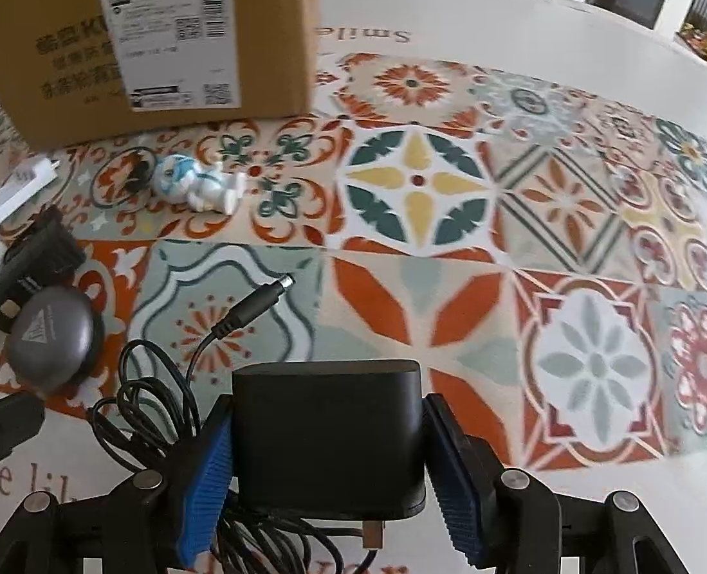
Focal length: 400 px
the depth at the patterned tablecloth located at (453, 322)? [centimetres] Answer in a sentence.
In this image, the depth of the patterned tablecloth located at (453, 322) is roughly 17.5 centimetres.

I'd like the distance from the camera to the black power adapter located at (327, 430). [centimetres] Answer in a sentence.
The black power adapter located at (327, 430) sits 9.5 centimetres from the camera.

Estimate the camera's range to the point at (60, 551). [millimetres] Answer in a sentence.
The range from the camera to the point at (60, 551) is 48 millimetres.

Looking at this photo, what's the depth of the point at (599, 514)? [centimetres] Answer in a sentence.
From the lens, the point at (599, 514) is about 6.4 centimetres away.

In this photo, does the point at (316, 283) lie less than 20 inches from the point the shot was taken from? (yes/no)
yes

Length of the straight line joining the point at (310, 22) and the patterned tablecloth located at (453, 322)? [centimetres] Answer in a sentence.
A straight line from the point at (310, 22) to the patterned tablecloth located at (453, 322) would be 17.8 centimetres long.

